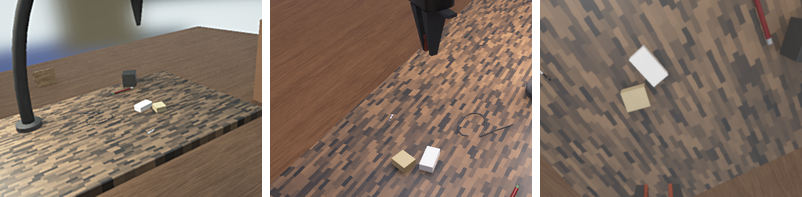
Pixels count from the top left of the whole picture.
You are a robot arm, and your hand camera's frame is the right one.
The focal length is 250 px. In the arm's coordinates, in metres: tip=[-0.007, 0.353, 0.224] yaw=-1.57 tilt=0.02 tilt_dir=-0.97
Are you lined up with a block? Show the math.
Block: at (648, 65)
Spot straight below the gripper: (654, 72)
Gap right in the picture ≈ -0.010 m
Gap up in the picture ≈ 0.011 m
Picture right, in the arm's axes = (cos(yaw), sin(yaw)) = (cos(-1.57), sin(-1.57)) = (0.001, -1.000)
Picture up, in the arm's axes = (-sin(yaw), cos(yaw)) = (1.000, 0.001)
Move = gap right · picture right + gap up · picture up = -0.010 · (0.001, -1.000) + 0.011 · (1.000, 0.001) = (0.011, 0.010) m
New position = tip + move = (-0.007, 0.353) + (0.011, 0.010) = (0.004, 0.363) m
Length of the move = √(0.011² + 0.010²) = 0.015 m
Lined up (within 0.02 m)? 0.015 < 0.02, so yes
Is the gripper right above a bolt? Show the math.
Bolt: at (541, 73)
Spot straight below the gripper: (654, 72)
Gap right in the picture ≈ -0.185 m
Gap up in the picture ≈ -0.001 m
Picture right, in the arm's axes = (cos(yaw), sin(yaw)) = (cos(-1.57), sin(-1.57)) = (0.001, -1.000)
Picture up, in the arm's axes = (-sin(yaw), cos(yaw)) = (1.000, 0.001)
Move = gap right · picture right + gap up · picture up = -0.185 · (0.001, -1.000) + (-0.001) · (1.000, 0.001) = (-0.001, 0.185) m
New position = tip + move = (-0.007, 0.353) + (-0.001, 0.185) = (-0.008, 0.538) m
Length of the move = √((-0.001)² + 0.185²) = 0.185 m
Lined up (within 0.02 m)? 0.185 ≥ 0.02, so no
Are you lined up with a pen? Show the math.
Pen: at (760, 13)
Spot straight below the gripper: (654, 72)
Gap right in the picture ≈ 0.166 m
Gap up in the picture ≈ 0.086 m
Picture right, in the arm's axes = (cos(yaw), sin(yaw)) = (cos(-1.57), sin(-1.57)) = (0.001, -1.000)
Picture up, in the arm's axes = (-sin(yaw), cos(yaw)) = (1.000, 0.001)
Move = gap right · picture right + gap up · picture up = 0.166 · (0.001, -1.000) + 0.086 · (1.000, 0.001) = (0.086, -0.166) m
New position = tip + move = (-0.007, 0.353) + (0.086, -0.166) = (0.079, 0.187) m
Length of the move = √(0.086² + (-0.166)²) = 0.187 m
Lined up (within 0.02 m)? 0.187 ≥ 0.02, so no
